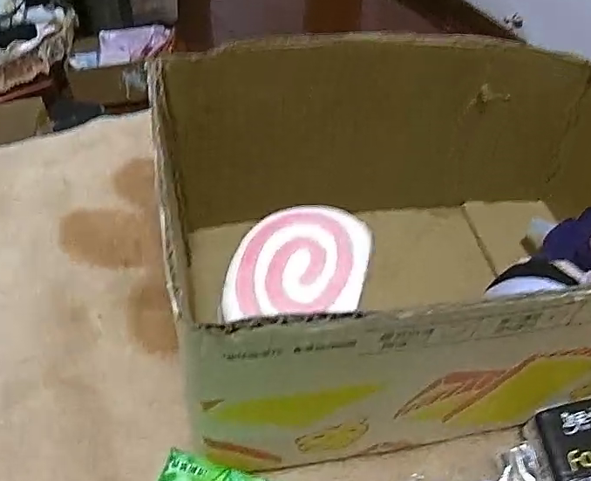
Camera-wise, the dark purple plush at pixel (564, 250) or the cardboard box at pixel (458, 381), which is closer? cardboard box
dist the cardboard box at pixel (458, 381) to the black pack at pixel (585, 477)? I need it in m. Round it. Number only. 0.09
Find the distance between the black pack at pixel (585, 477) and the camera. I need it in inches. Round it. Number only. 8
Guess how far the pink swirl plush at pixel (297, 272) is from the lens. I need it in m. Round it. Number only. 0.20
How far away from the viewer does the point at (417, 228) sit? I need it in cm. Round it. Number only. 31
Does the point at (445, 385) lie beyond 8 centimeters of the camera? Yes.
